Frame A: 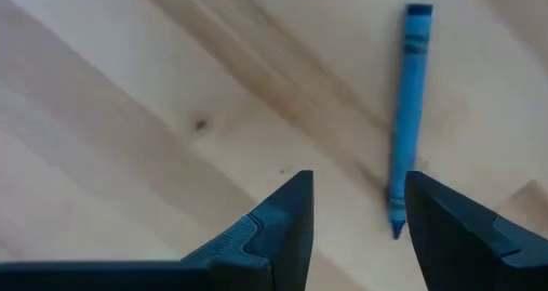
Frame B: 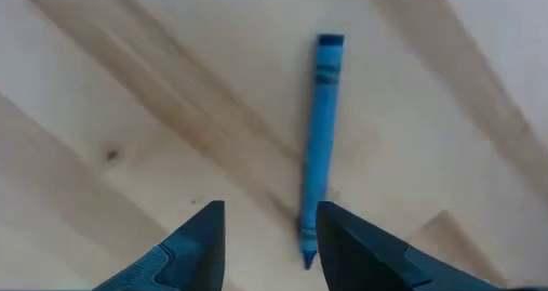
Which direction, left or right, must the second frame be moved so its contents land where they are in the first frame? right
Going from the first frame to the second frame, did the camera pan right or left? right
